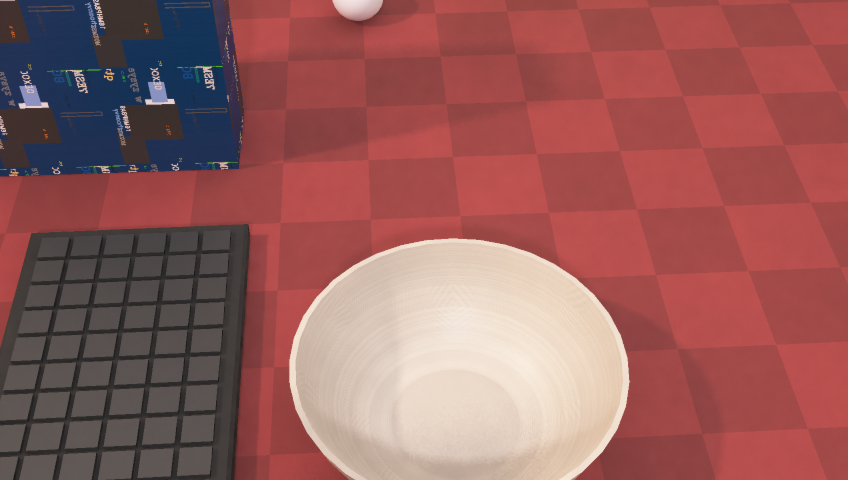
<question>I want to know how far the bowl at (458, 367) is from the spot at (221, 102).
A. 14.3 cm B. 35.5 cm C. 22.5 cm</question>
<answer>C</answer>
<question>Find the distance between the spot at (0, 326) and the camera.
A. 60.0 cm B. 16.5 cm C. 31.5 cm</question>
<answer>A</answer>
<question>From the camera, how far is the bowl at (458, 367)?
A. 97.3 cm B. 57.7 cm C. 34.2 cm</question>
<answer>B</answer>
<question>what is distance of the spot at (236, 30) to the camera
A. 80.4 cm B. 46.6 cm</question>
<answer>A</answer>
<question>Does the gap between the lens and the spot at (244, 45) exceed 40 cm?
A. No B. Yes</question>
<answer>B</answer>
<question>The spot at (103, 145) — depth?
A. 35.1 cm B. 9.6 cm C. 67.3 cm D. 18.3 cm</question>
<answer>C</answer>
<question>depth from camera for the spot at (18, 340)
A. 16.8 cm B. 25.3 cm C. 57.1 cm D. 38.0 cm</question>
<answer>C</answer>
<question>Could you estimate how far the spot at (70, 429) is from the camera?
A. 53.2 cm B. 36.7 cm</question>
<answer>A</answer>
